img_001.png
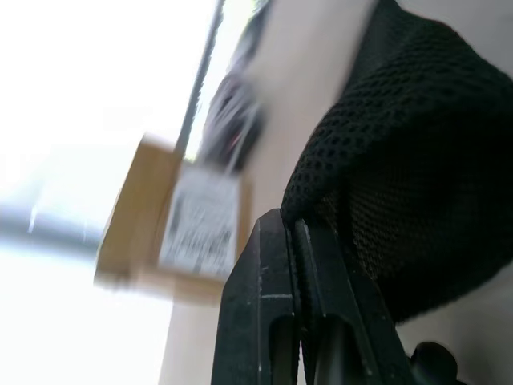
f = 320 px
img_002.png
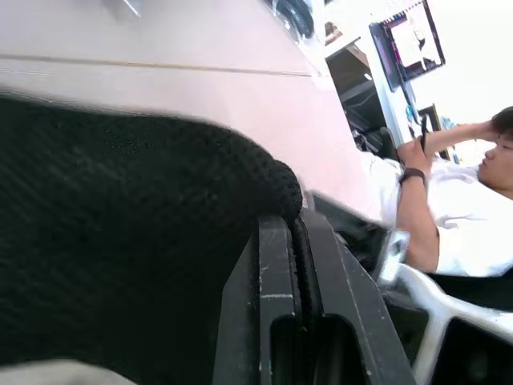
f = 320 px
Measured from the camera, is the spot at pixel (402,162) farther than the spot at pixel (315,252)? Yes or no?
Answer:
Yes
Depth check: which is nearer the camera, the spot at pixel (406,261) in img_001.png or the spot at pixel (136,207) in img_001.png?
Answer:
spot at pixel (406,261) in img_001.png
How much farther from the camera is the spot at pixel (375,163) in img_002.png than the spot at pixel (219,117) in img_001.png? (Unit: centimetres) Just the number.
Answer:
48.6
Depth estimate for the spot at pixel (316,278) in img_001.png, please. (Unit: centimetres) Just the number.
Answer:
6.1
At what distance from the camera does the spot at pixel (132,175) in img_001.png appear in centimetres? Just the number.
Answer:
31.7
